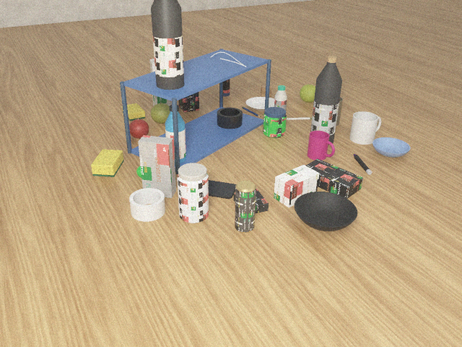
farther from lens, the plate at 259,103 or the box at 336,178	The plate
depth reading for the jar at 274,122	1.7 m
true distance the jar at 274,122 to the plate at 259,103	0.4 m
pixel 185,110 depth estimate	1.9 m
